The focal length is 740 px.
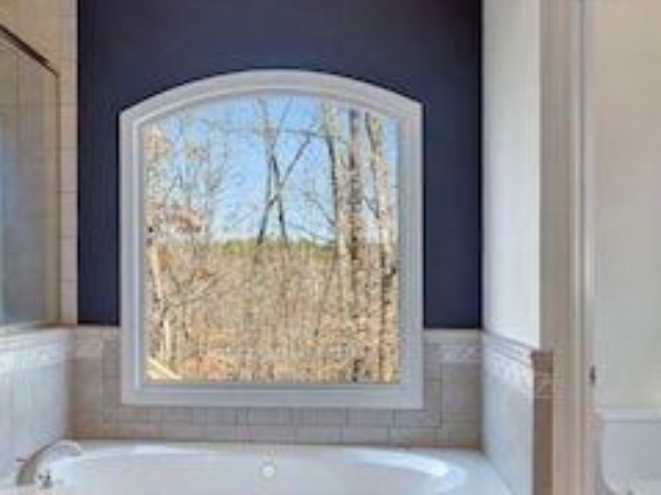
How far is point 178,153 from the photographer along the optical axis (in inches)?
127

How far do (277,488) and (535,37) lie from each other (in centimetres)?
186

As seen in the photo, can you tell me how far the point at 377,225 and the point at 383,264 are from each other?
167 millimetres

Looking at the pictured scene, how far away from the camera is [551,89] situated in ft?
7.20

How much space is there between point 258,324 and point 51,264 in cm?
94

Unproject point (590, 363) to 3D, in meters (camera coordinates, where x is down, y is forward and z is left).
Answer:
(0.33, 2.13, -0.70)

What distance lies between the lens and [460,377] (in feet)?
10.3

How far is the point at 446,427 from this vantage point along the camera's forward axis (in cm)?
312

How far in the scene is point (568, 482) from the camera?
2091mm

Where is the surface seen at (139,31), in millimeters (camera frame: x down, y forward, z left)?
(-919, 3250, 847)

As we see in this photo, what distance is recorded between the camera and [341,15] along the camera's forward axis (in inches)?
128

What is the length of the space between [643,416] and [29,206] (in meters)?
2.63

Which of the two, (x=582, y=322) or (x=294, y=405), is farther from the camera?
(x=294, y=405)

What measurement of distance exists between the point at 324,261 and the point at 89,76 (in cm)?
131

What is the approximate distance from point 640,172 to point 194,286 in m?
1.92

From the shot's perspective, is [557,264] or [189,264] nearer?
[557,264]

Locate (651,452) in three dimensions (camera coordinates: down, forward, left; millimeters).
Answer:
(830, 3049, -1252)

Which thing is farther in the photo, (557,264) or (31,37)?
(31,37)

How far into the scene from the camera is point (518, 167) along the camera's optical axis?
2.54 metres

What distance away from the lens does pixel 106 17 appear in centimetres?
326

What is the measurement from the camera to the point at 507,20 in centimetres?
274
